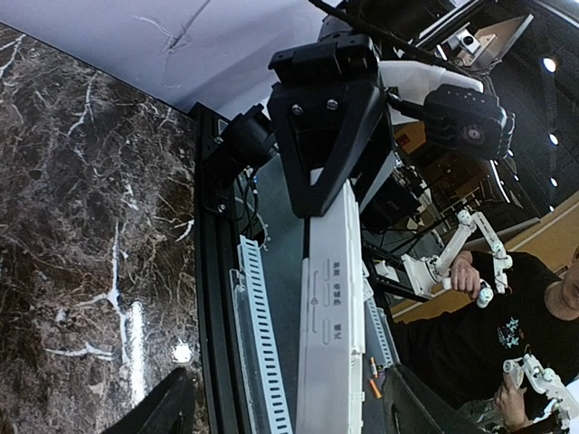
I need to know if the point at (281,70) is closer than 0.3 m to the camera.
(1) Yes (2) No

(1) Yes

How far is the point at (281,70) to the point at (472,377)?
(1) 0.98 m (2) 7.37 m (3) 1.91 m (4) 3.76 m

(1) 0.98 m

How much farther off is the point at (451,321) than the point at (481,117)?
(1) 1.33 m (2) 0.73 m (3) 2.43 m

(2) 0.73 m

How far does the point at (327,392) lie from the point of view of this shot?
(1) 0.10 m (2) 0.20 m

(1) 0.10 m

